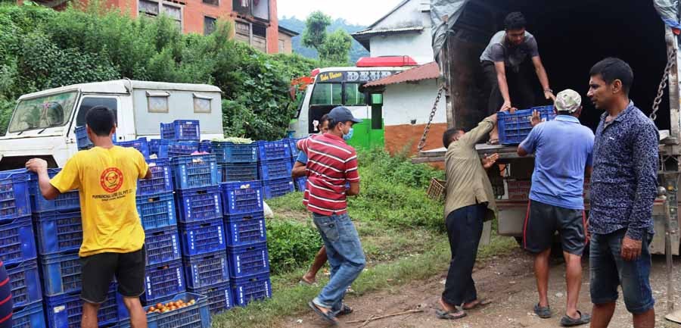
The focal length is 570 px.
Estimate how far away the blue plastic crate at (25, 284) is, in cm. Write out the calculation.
Edges: (20, 262), (29, 303)
True span ≈ 30.9 cm
Span in the image = sqrt((29 - 20)^2 + (303 - 262)^2) = 42 px
Distance from the camera = focal length * true span / span in the image = 570 * 30.9 / 42 = 419.4 cm
